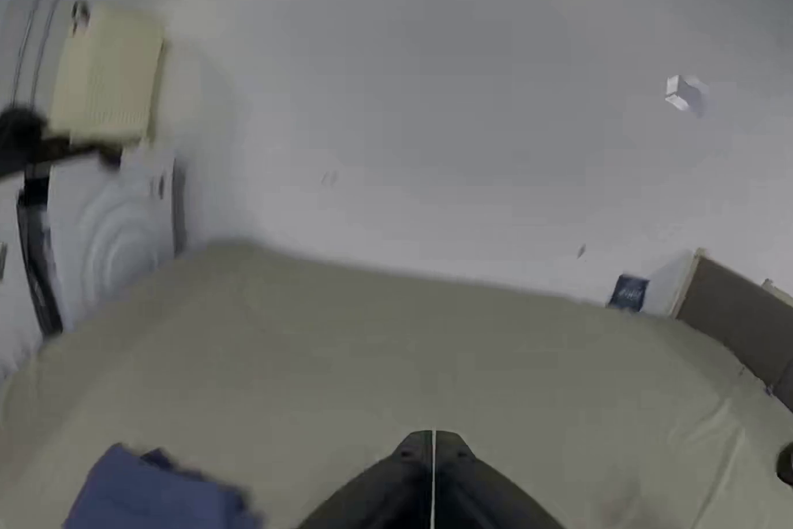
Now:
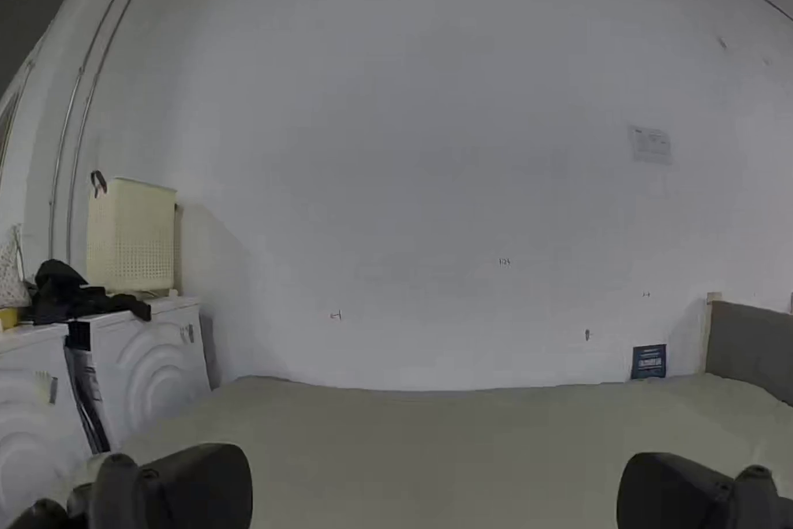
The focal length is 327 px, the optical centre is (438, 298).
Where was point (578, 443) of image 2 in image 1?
[574, 351]
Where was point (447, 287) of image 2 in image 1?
[457, 168]
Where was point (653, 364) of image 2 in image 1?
[632, 295]
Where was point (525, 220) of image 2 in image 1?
[552, 122]
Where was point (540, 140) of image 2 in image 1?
[586, 50]
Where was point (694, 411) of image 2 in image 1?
[671, 350]
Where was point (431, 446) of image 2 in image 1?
[432, 329]
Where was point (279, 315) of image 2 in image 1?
[264, 171]
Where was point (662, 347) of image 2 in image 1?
[645, 283]
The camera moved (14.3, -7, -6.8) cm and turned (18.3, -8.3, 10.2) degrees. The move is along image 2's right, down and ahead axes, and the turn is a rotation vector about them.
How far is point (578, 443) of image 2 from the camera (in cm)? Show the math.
Same point in image 1: (574, 351)
Lens distortion: too large to triangulate
Depth by eye ≈ 72.6 cm
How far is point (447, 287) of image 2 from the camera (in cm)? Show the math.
Same point in image 1: (457, 168)
Lens distortion: small
Corrected for the turn = (457, 168) rotated by (-18.3, 8.3, -10.2) degrees = (489, 272)
Disparity in x = 489 - 447 = 42 px
Pixels from centre = 489 - 438 = 51 px
Depth = (focal length × move right - pixels from centre × move ahead) / disparity = (327 × 14.3 - 51 × (-6.8)) / 42 = (4676.1 - (-346.8)) / 42 = 5022.9 / 42 = 119.6 cm
